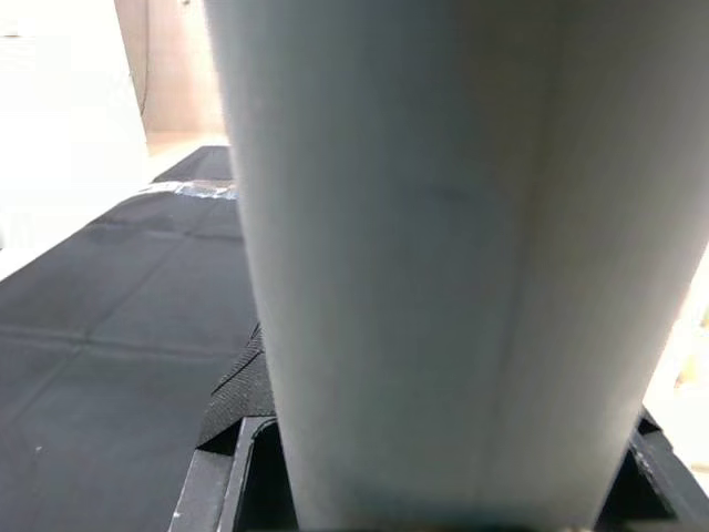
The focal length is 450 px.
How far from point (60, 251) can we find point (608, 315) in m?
0.615

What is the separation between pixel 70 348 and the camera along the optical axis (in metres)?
0.382

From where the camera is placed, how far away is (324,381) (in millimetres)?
53

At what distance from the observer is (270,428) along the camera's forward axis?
0.065m

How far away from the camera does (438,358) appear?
0.047 m

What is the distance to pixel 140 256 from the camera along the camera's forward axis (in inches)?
20.89

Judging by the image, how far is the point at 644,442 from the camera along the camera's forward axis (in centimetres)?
6.3

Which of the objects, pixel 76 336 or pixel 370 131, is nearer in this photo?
pixel 370 131

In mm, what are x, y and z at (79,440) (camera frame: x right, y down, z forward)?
(-181, 120, 300)

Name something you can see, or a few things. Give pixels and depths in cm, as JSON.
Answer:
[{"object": "leg", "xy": [410, 222], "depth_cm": 4.2}]

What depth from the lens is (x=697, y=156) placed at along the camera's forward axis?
4.0 centimetres

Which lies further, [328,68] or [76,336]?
[76,336]

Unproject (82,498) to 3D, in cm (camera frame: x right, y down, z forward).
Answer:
(-15.8, 14.0, 26.6)

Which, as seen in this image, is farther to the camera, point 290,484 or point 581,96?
point 290,484

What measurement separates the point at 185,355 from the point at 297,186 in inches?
14.71

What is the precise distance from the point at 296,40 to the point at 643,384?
0.054m

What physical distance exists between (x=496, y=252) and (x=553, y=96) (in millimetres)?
14

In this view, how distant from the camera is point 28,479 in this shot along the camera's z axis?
0.275 metres
